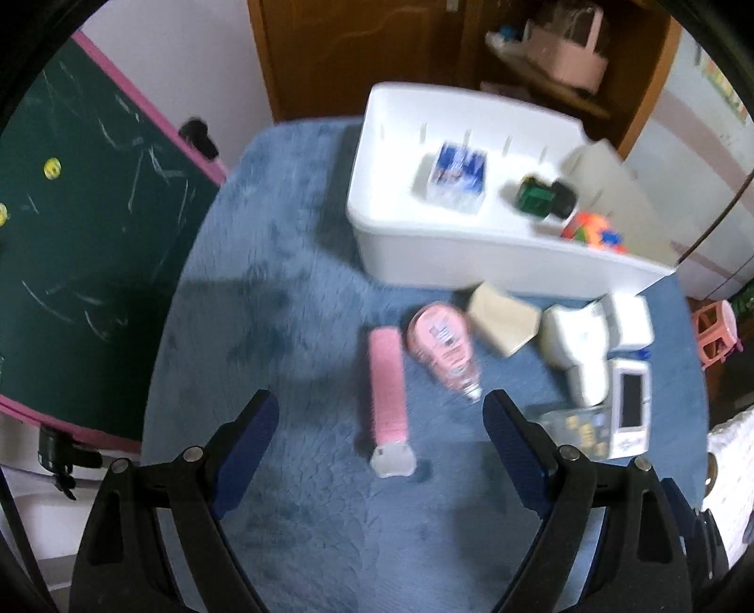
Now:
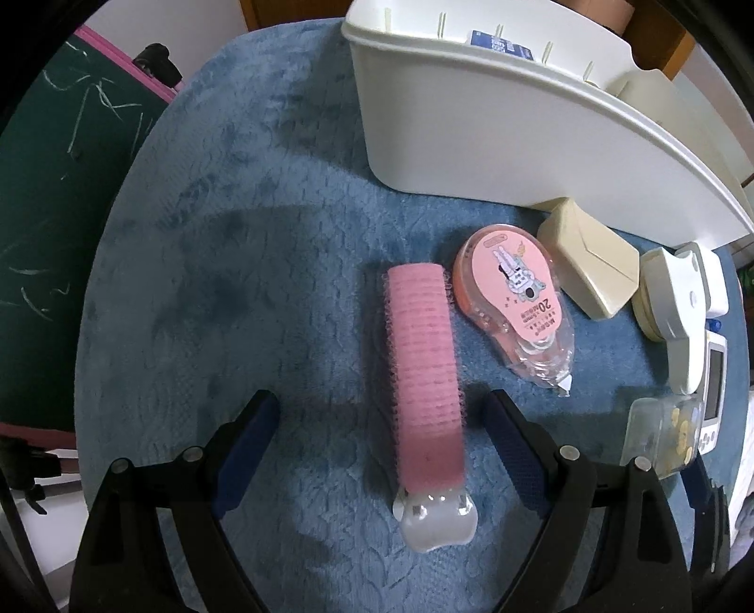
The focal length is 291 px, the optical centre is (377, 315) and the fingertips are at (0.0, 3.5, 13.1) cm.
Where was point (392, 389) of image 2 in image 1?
[371, 394]
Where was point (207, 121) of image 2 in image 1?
[255, 217]
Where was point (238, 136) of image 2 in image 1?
[280, 235]
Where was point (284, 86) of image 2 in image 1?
[309, 194]
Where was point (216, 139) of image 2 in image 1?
[264, 235]
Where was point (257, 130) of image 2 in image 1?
[293, 232]
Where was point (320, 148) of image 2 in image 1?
[335, 251]
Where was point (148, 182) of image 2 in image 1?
[215, 257]
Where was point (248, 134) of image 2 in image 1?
[287, 234]
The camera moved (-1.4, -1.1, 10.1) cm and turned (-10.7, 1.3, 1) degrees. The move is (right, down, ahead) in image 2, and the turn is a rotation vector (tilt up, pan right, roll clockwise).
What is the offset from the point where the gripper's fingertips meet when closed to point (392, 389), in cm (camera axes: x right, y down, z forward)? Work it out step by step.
Same point in image 1: (371, 394)
Lens distortion: small
Corrected for the turn = (371, 394) rotated by (10.7, -1.3, -1) degrees = (366, 338)
Parallax in y = 338 - 389 = -51 px
Pixels from centre = 338 - 315 = 23 px
Depth = (focal length * move down - pixels from centre * move ahead) / parallax = (291 * (-1.1) - 23 * 10.1) / (-51) = (-320.1 - 232.3) / (-51) = -552.4 / (-51) = 10.8 cm
Right of the camera = (x - centre x) * depth / focal length = (392 - 377) * 10.8 / 291 = 0.6 cm
Down from the camera = (y - centre y) * depth / focal length = (389 - 315) * 10.8 / 291 = 2.7 cm
From the fingertips = (right, down, depth) - fingertips = (0.6, 2.7, 10.8) - (0.0, 3.5, 13.1) = (0.6, -0.8, -2.3) cm
Would closing now pinch that exact spot? maybe
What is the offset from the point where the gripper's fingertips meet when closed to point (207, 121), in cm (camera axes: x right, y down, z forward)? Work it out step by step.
Same point in image 1: (255, 217)
Lens distortion: too large to triangulate
Depth by eye ≈ 15.1 cm
Right of the camera ≈ -12.6 cm
Down from the camera ≈ -14.2 cm
From the fingertips = (right, down, depth) - fingertips = (-12.6, -14.2, 15.1) - (0.0, 3.5, 13.1) = (-12.6, -17.7, 2.0) cm
Would closing now pinch that exact spot? no
